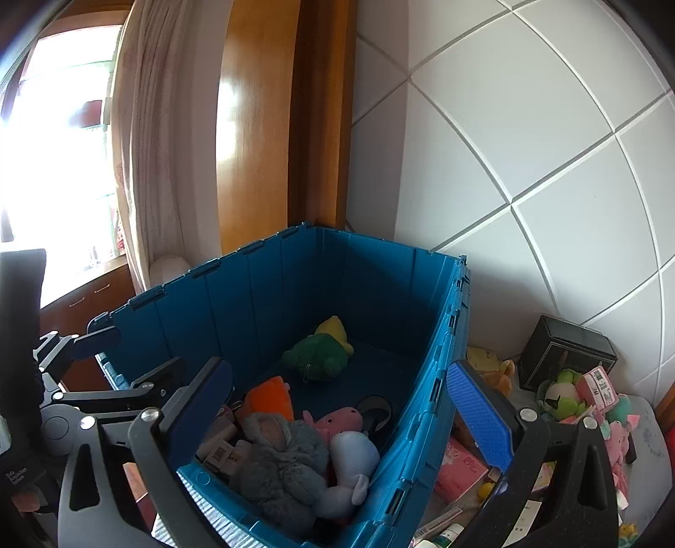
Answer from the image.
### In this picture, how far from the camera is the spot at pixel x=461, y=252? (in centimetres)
Depth: 63.3 cm.

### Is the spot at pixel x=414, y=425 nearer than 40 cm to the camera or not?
yes

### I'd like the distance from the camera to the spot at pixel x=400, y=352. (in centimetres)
Roughly 66.9 cm from the viewpoint.

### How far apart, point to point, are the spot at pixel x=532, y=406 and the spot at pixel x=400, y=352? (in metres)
Best guess: 0.409 m.

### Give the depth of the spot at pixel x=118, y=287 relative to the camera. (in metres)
It's roughly 1.017 m from the lens.

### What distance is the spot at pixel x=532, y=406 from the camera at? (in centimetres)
Approximately 47.8 cm.

